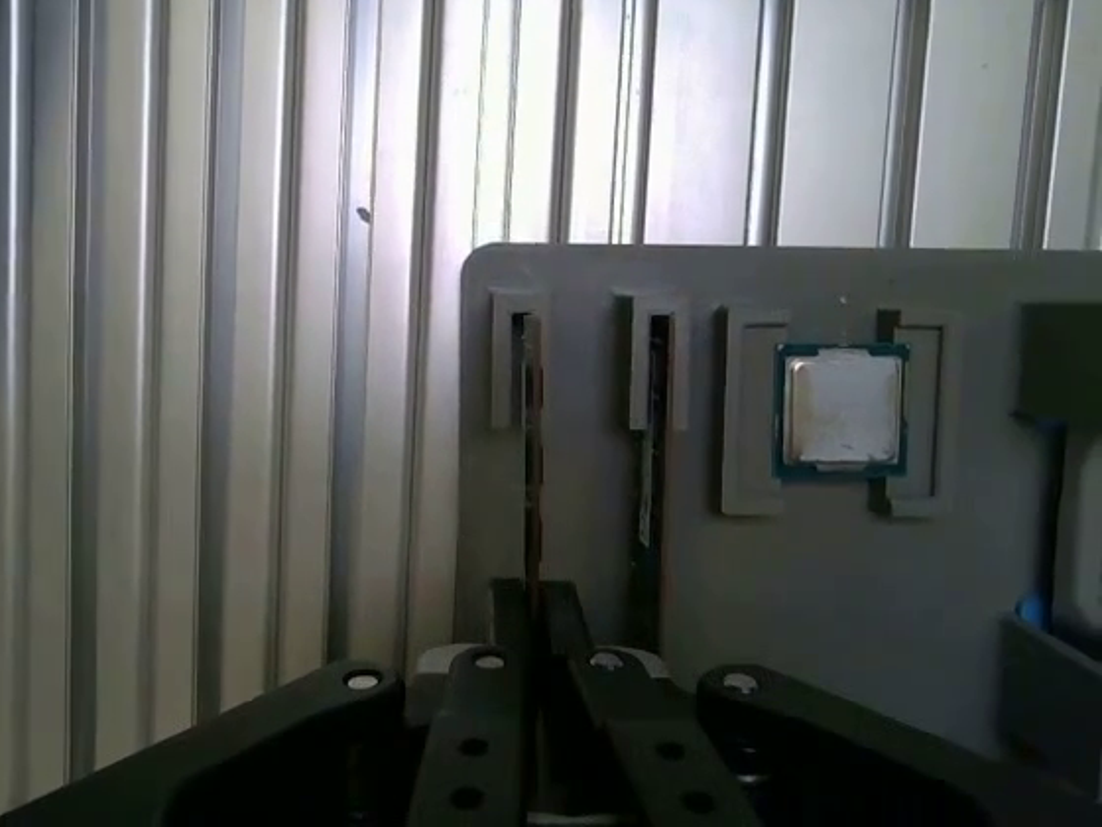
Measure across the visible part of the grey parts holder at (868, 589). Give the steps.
Real span ≈ 16.8 cm
Opposite edges: (461, 488), (1042, 503)
Apparent span = √((1042 - 461)² + (503 - 488)²) = 581 px
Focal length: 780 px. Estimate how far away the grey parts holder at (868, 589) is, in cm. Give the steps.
Distance from the camera = focal length · real span / apparent span = 780 · 16.8 / 581 = 22.6 cm
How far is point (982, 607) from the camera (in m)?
0.23
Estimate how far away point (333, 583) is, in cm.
23.4
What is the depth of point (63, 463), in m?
0.23
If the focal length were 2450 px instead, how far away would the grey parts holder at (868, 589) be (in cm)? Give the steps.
Distance from the camera = focal length · real span / apparent span = 2450 · 16.8 / 581 = 70.8 cm
